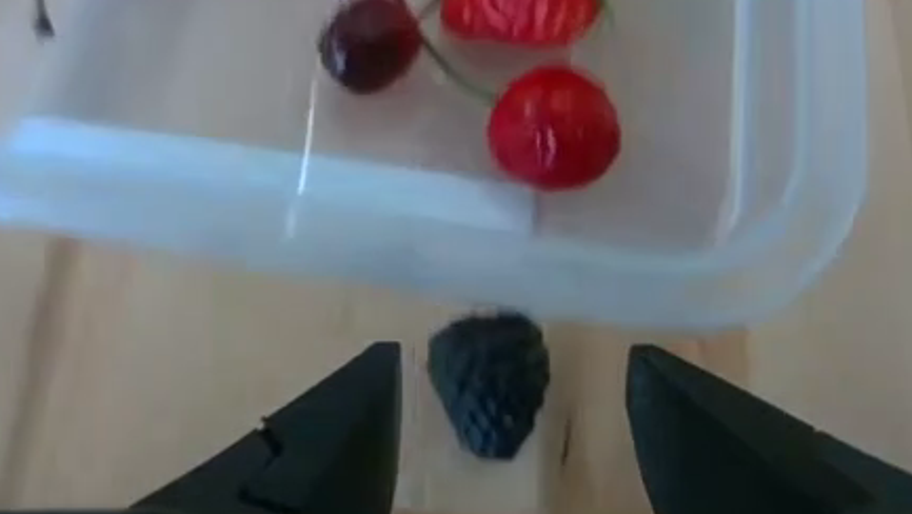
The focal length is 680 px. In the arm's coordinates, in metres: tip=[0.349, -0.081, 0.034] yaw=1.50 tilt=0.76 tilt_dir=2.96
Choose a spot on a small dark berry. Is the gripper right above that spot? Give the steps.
Small dark berry: pixel (489, 380)
Spot straight below the gripper: (504, 390)
Error right in the picture ≈ -0.002 m
Error up in the picture ≈ 0.002 m
Picture right, in the arm's axes = (cos(yaw), sin(yaw)) = (cos(1.50), sin(1.50)) = (0.071, 0.997)
Picture up, in the arm's axes = (-sin(yaw), cos(yaw)) = (-0.997, 0.071)
Move = error right × picture right + error up × picture up = -0.002 × (0.071, 0.997) + 0.002 × (-0.997, 0.071) = (-0.002, -0.002) m
New position = tip + move = (0.349, -0.081) + (-0.002, -0.002) = (0.347, -0.083) m
Distance to move = √((-0.002)² + (-0.002)²) = 0.003 m
Lined up (within 0.02 m)? 0.003 < 0.02, so yes
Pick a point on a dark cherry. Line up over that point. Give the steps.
Dark cherry: pixel (369, 41)
Spot straight below the gripper: (504, 390)
Error right in the picture ≈ -0.027 m
Error up in the picture ≈ 0.073 m
Picture right, in the arm's axes = (cos(yaw), sin(yaw)) = (cos(1.50), sin(1.50)) = (0.071, 0.997)
Picture up, in the arm's axes = (-sin(yaw), cos(yaw)) = (-0.997, 0.071)
Move = error right × picture right + error up × picture up = -0.027 × (0.071, 0.997) + 0.073 × (-0.997, 0.071) = (-0.075, -0.022) m
New position = tip + move = (0.349, -0.081) + (-0.075, -0.022) = (0.274, -0.103) m
Distance to move = √((-0.075)² + (-0.022)²) = 0.078 m
Lined up before the move (within 0.02 m)? 0.078 ≥ 0.02, so no
